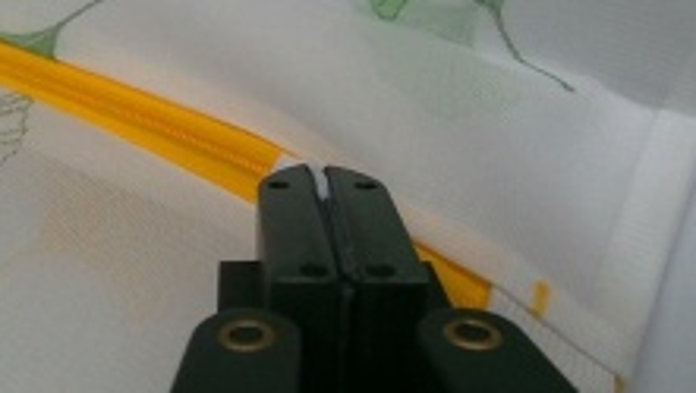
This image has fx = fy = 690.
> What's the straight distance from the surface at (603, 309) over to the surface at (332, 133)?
approx. 7 cm
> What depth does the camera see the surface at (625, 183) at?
approx. 15 cm
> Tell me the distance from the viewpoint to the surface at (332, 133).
approx. 16 cm
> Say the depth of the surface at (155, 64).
approx. 17 cm
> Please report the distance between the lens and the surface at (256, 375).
approx. 6 cm
